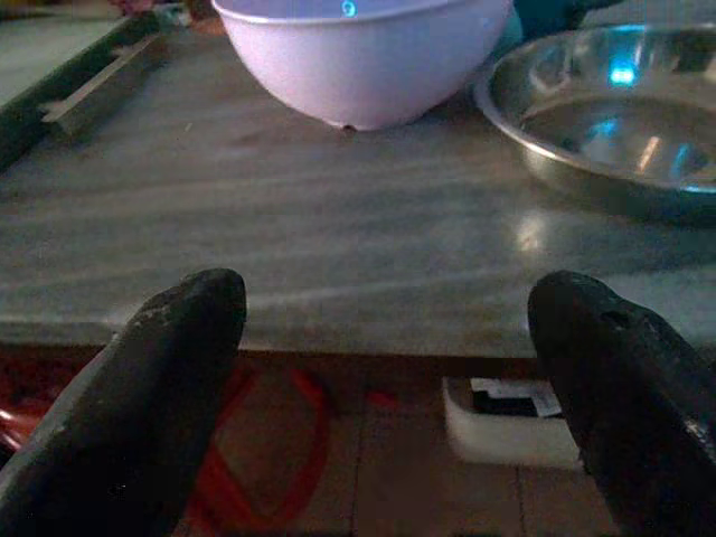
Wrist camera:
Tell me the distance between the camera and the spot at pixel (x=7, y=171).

Estimated at 0.243 m.

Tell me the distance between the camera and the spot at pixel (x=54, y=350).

Estimated at 0.170 m.

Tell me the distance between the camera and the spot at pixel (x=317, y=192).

Estimated at 0.204 m.

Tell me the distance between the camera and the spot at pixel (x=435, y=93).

Estimated at 0.196 m.

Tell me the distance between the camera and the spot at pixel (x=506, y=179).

Estimated at 0.190 m.

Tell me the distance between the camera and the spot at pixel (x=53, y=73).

Estimated at 0.279 m.

